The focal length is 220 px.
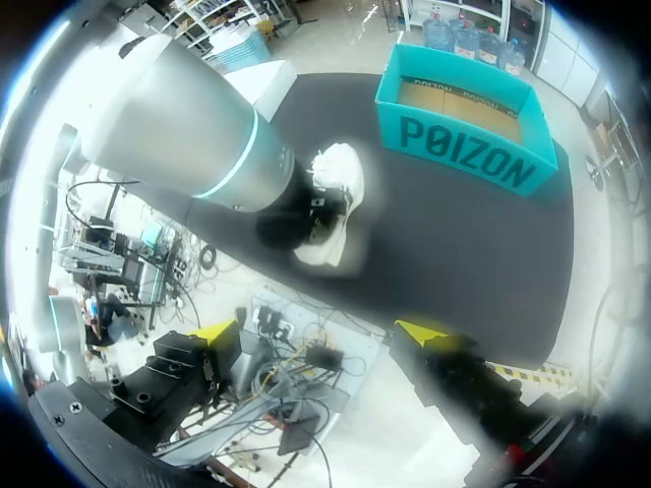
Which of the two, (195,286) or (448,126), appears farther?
(195,286)

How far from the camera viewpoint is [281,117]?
599 millimetres

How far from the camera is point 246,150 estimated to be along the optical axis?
0.141m

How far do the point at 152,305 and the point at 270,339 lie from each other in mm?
1428

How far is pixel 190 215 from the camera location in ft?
2.166

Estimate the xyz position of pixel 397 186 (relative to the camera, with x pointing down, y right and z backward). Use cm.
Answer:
(-13.5, 17.6, -44.6)

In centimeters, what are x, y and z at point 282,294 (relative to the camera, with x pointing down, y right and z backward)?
(27.9, -21.4, -122.9)

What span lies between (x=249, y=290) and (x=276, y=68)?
4.259ft

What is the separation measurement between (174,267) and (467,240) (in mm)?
2116

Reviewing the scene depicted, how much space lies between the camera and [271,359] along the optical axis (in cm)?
111.5

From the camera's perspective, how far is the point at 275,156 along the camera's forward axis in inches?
6.82

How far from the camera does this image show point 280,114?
1.983 ft

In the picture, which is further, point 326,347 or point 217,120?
point 326,347

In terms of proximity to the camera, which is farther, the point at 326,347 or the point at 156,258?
the point at 156,258

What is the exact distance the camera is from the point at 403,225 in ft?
1.407

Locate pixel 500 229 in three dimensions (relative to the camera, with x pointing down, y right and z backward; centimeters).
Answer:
(-3.9, 40.6, -35.0)

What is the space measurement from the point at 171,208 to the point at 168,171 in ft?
2.625

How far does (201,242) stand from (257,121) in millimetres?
1773

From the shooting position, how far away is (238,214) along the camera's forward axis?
0.578 metres

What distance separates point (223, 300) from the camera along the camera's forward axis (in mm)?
1474

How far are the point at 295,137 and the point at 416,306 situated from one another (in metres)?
0.537

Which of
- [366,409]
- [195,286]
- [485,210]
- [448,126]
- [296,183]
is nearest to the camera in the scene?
[296,183]

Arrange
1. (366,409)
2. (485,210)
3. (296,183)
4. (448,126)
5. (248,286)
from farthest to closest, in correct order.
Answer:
(248,286), (366,409), (485,210), (448,126), (296,183)
